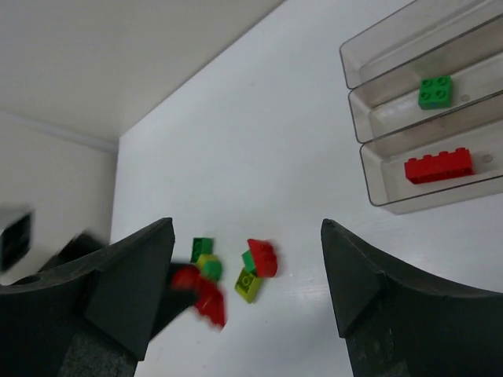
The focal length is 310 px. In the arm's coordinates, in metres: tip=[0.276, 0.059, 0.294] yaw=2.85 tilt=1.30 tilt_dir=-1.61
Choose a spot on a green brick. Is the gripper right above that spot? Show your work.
Green brick: pixel (435, 91)
Spot straight below the gripper: (421, 264)
Gap right in the image ~ 0.052 m
Gap up in the image ~ 0.191 m
Image right, in the arm's axes = (cos(yaw), sin(yaw)) = (cos(2.85), sin(2.85)) = (-0.958, 0.287)
Image up, in the arm's axes = (-sin(yaw), cos(yaw)) = (-0.287, -0.958)
Move = gap right * image right + gap up * image up = 0.052 * (-0.958, 0.287) + 0.191 * (-0.287, -0.958) = (-0.105, -0.168) m
Target = tip + move = (0.276, 0.059) + (-0.105, -0.168) = (0.171, -0.109) m
Length of the move = sqrt((-0.105)**2 + (-0.168)**2) = 0.198 m
Lined up (within 0.02 m)? 0.198 >= 0.02, so no
